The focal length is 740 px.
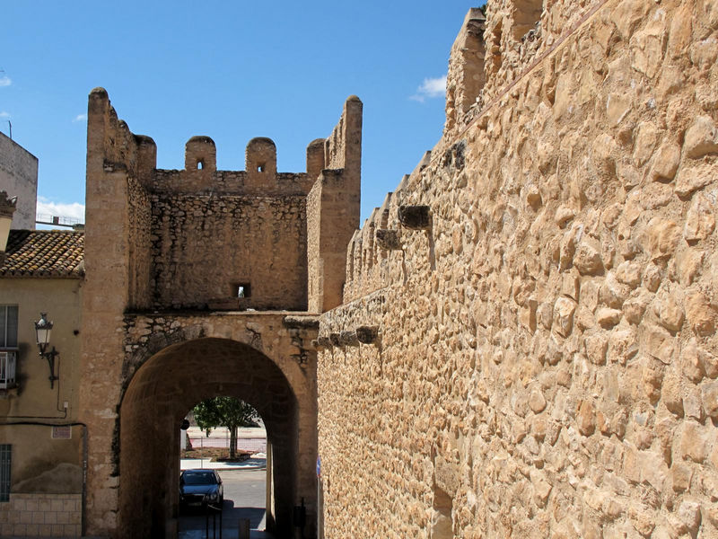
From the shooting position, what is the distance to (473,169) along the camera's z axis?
4254mm

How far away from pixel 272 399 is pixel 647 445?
595 inches

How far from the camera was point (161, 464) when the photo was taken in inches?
648

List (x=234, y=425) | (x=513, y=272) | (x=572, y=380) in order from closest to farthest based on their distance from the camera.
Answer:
(x=572, y=380)
(x=513, y=272)
(x=234, y=425)

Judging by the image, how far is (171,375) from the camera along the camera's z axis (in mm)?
16641

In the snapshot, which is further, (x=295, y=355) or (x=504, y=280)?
(x=295, y=355)

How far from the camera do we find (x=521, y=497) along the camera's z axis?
3.39 meters

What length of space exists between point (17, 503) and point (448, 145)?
11.6m

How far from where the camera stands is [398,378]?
6418mm

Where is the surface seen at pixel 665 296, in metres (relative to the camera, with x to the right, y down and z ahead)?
(0.93, 0.08, 2.25)

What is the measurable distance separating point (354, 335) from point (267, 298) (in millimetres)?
7832

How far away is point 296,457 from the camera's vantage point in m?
13.8

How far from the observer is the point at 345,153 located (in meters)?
13.6

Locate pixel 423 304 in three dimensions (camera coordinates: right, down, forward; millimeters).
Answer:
(478, 258, 5500)

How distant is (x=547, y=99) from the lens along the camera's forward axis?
315 cm

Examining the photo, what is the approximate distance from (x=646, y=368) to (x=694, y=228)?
1.59ft

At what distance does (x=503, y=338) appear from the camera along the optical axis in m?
3.71

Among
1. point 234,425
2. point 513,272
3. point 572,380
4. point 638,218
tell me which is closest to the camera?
point 638,218

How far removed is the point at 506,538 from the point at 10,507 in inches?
476

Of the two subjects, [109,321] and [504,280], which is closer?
[504,280]

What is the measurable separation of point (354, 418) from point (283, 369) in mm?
4849

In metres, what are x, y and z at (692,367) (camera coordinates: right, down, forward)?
(0.95, 0.28, 2.11)

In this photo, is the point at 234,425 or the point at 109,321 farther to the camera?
the point at 234,425
